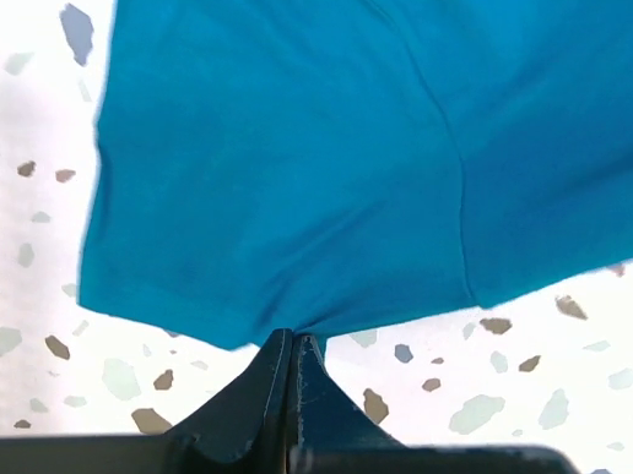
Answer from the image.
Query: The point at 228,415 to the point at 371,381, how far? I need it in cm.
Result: 14.4 cm.
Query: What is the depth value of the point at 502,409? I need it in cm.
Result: 21.4 cm.
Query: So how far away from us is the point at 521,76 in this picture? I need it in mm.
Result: 181 mm.
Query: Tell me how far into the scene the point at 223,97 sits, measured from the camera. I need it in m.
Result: 0.190 m.
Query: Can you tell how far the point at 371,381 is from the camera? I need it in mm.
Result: 215 mm.
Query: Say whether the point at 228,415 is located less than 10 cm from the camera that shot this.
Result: Yes.
